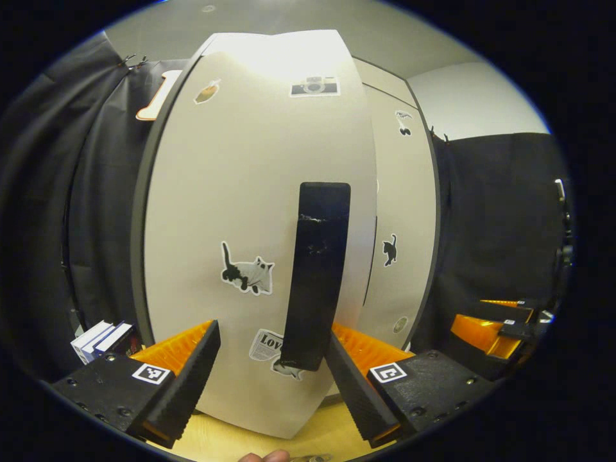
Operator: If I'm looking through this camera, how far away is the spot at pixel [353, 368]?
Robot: 7.5 centimeters
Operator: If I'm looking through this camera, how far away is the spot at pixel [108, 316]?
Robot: 36.3 centimeters
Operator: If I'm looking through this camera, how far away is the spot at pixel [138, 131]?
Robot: 39.9 centimeters
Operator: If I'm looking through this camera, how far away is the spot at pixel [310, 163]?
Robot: 13.5 centimeters
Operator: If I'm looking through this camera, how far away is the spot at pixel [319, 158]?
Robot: 13.4 centimeters
